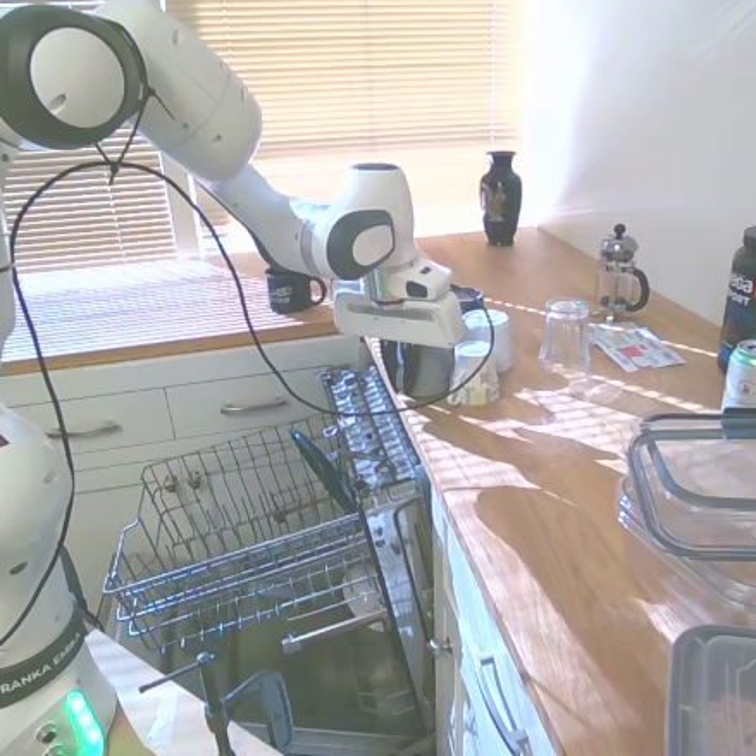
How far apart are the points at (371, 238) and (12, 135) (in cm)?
41.1
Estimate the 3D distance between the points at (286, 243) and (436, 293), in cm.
20.7
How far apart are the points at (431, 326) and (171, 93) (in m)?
0.464
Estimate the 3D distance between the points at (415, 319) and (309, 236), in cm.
20.5
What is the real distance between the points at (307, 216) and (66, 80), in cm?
38.3
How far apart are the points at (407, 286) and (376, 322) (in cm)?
10.1
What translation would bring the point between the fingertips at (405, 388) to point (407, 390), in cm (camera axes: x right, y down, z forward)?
0.2, 0.2, -1.5
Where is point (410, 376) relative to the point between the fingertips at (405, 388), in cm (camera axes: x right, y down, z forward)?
0.7, -2.0, -2.4
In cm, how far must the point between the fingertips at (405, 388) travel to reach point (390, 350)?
7.3
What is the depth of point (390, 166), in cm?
86.7
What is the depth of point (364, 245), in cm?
82.5
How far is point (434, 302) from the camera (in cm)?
90.4
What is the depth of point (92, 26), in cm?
49.7
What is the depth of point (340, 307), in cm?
100.4
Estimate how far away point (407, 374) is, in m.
1.008
